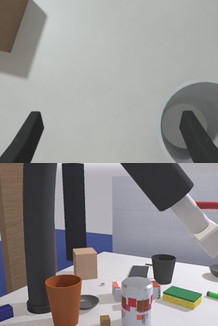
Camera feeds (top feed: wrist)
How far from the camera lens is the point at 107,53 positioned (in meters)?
0.26

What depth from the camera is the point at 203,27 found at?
0.827 ft

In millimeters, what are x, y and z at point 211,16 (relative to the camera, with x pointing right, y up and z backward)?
(125, 80, -254)

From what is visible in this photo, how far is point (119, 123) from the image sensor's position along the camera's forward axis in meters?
0.24

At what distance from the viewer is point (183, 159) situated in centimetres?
18.2

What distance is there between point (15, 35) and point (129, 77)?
159 mm

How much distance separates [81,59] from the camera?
26.0 cm

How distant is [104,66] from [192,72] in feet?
0.34

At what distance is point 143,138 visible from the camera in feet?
0.77

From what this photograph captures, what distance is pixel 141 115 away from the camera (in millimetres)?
240

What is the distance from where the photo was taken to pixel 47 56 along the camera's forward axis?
265 mm

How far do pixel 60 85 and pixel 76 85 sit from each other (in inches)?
0.80

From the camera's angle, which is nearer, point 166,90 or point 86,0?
point 166,90

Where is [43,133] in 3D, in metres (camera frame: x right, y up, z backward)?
(-0.079, -0.062, -0.248)

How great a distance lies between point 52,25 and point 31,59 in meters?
0.05

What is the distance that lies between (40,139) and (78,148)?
0.05m

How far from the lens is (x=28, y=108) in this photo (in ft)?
0.84

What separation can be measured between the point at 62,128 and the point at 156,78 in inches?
4.98

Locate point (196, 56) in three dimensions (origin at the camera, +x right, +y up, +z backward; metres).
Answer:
(0.104, 0.030, -0.247)

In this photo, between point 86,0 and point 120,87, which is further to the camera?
point 86,0

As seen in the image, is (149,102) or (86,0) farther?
(86,0)
